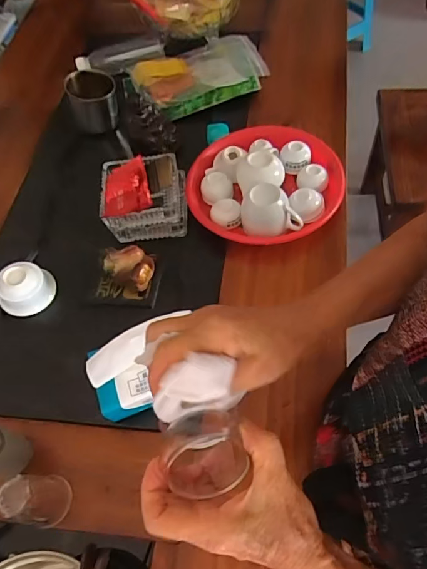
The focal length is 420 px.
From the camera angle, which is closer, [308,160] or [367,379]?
[367,379]

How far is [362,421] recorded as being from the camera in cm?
33.9

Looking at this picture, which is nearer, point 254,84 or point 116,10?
point 254,84

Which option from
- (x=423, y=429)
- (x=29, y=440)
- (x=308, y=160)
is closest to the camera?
(x=423, y=429)

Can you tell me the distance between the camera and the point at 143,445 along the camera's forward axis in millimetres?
528

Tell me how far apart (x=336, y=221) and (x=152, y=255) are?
0.973 ft

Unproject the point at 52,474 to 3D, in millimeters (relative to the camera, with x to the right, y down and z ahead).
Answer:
(-199, 241, 526)

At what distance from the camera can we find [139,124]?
782 mm

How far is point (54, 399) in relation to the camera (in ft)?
1.907

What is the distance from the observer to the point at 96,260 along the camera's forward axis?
2.245 ft

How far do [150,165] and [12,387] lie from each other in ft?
1.304

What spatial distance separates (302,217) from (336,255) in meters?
0.083

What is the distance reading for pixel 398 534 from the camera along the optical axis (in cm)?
26.5

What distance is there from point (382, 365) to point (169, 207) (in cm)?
45.0

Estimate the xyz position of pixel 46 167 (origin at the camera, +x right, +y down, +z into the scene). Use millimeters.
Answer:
(-291, -201, 800)

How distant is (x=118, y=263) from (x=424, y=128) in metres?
1.141

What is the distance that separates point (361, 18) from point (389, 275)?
2.111 m

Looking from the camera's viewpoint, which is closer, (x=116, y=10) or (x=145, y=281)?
(x=145, y=281)

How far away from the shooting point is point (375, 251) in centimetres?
37.1

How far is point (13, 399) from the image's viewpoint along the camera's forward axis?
59.1 centimetres

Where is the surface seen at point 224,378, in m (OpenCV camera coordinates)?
(0.008, 0.062, 0.269)

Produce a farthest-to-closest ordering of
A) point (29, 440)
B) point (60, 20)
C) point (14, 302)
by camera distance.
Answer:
point (60, 20), point (14, 302), point (29, 440)

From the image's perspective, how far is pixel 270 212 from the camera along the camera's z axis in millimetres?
631
